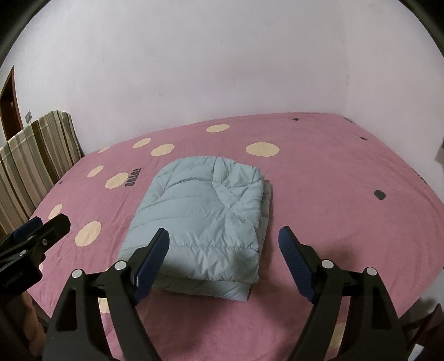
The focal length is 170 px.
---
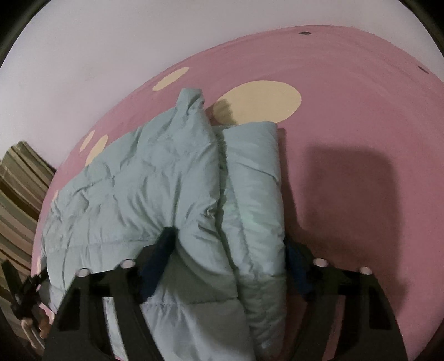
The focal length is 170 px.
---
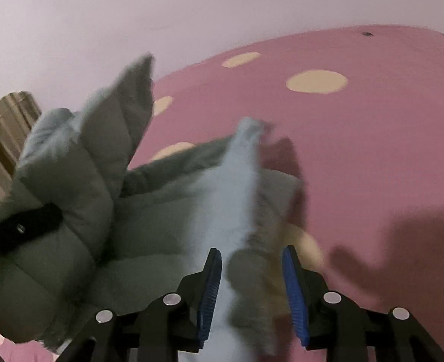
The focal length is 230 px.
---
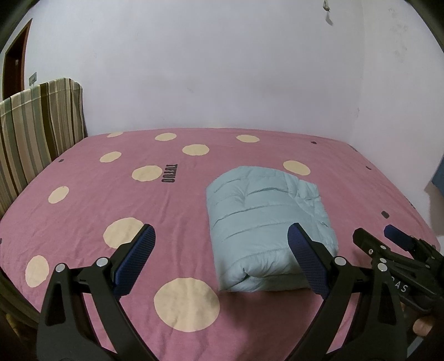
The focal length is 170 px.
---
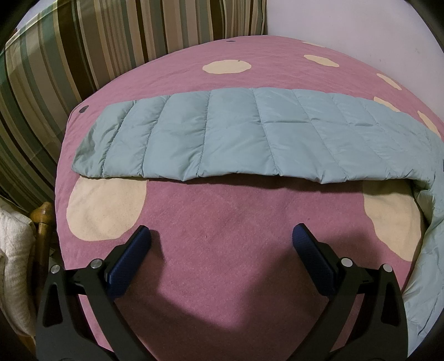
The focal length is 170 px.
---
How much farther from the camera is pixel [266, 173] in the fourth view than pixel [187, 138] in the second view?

287mm

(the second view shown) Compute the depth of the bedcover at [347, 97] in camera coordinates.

Around 111mm

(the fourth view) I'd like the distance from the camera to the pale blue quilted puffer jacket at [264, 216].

Around 289mm

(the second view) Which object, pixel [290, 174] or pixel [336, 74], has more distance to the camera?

Pixel [336, 74]

